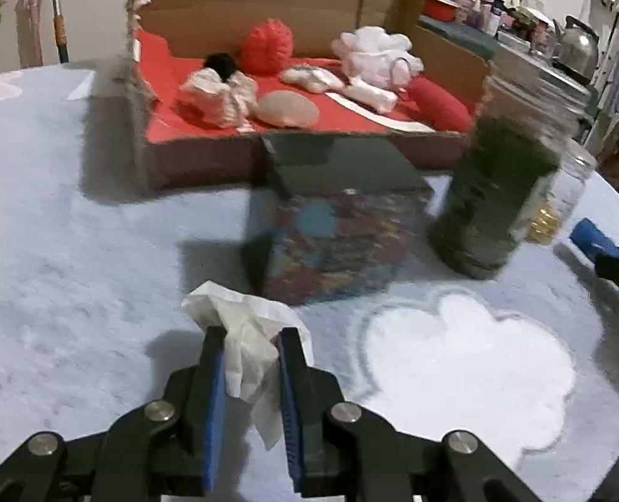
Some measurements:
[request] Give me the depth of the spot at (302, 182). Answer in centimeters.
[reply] 14 centimeters
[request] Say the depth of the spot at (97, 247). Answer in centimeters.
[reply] 17 centimeters
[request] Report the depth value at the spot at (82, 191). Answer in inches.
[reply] 8 inches
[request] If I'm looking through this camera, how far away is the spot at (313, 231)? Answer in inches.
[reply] 6 inches
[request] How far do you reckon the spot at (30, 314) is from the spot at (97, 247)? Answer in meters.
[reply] 0.05 meters
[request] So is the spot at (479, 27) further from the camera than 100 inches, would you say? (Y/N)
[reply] N
